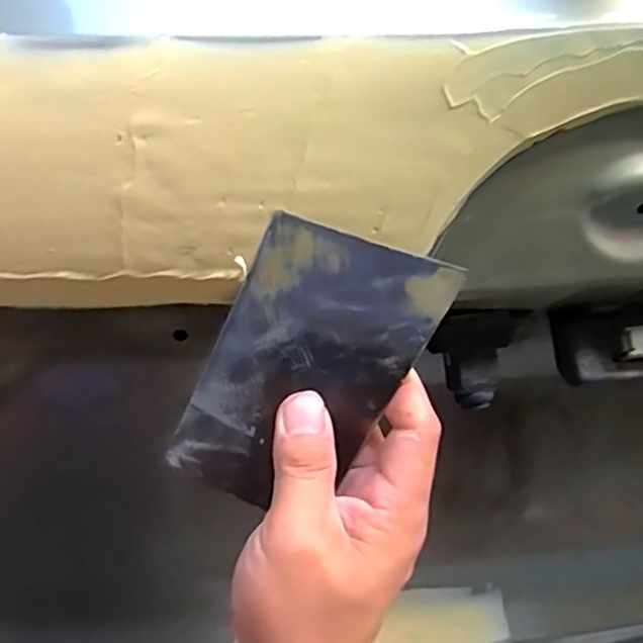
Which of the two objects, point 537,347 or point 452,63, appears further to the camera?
point 537,347

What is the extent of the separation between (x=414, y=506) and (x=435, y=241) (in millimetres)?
104

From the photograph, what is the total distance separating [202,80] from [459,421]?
23.5 centimetres

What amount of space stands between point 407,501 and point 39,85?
0.201 meters

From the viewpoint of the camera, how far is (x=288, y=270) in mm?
250

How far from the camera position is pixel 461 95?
23.7 centimetres

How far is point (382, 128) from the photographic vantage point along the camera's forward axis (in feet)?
0.780

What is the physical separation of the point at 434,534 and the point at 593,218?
0.746 ft

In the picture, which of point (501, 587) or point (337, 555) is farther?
point (501, 587)

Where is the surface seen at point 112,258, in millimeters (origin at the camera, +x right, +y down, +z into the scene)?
(-80, -24, 248)

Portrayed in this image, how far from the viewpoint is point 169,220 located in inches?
9.53

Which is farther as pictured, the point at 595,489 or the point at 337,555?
the point at 595,489

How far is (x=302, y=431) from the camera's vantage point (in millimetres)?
259

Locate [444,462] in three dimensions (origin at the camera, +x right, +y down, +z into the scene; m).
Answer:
(0.073, 0.083, 0.383)

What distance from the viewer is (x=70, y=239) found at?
245mm

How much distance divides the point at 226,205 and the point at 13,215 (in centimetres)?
7.9

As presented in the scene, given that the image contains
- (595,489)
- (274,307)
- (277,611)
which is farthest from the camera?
(595,489)

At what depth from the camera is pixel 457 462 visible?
0.383 meters

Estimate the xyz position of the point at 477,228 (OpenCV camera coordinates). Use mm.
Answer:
(65, -38, 269)

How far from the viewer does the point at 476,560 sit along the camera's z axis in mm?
428

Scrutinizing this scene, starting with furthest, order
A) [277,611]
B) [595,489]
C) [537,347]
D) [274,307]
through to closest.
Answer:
[595,489] > [537,347] > [274,307] > [277,611]

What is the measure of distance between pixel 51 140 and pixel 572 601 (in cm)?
43.3

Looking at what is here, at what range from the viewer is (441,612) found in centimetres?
44.6
